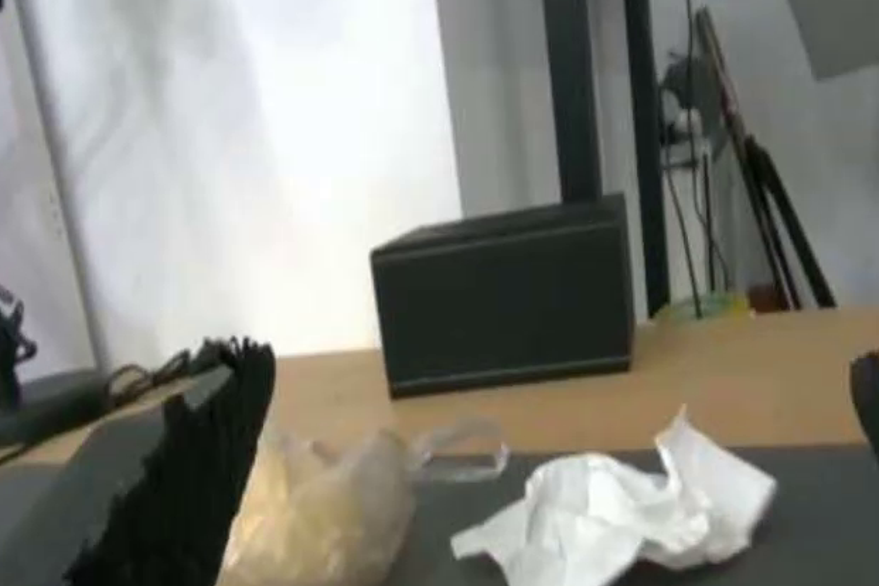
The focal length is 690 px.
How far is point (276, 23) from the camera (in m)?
0.740
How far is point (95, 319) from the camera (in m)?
0.928
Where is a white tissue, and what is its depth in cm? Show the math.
Location: (593, 513)
Opposite edges: (503, 569), (746, 462)
Size in pixels = √((746 − 503)² + (569 − 462)²) = 266 px
Actual size ≈ 11.9 cm
Depth = focal length × actual size / size in pixels = 690 × 11.9 / 266 = 30.9 cm
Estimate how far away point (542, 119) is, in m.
0.930
